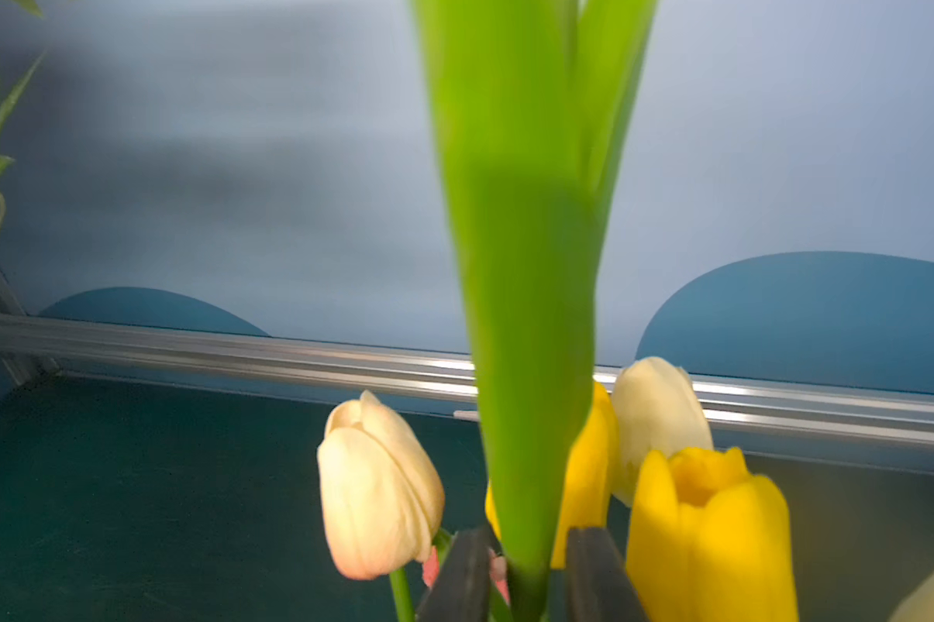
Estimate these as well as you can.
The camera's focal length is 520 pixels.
Checking: how far is the cream tulip near (377, 474) from my camera right now in centimeters? Number only.

14.5

How wide should I open the fingers to get around the cream tulip near (377, 474) in centimeters? Number only.

3.1

Estimate the true distance between the short yellow tulip near (708, 535) and the cream tulip near (377, 474). I need it in centimeters. Number only.

8.8

How far back from the lens is the short yellow tulip near (708, 535) in centimeters? Number only.

10.0

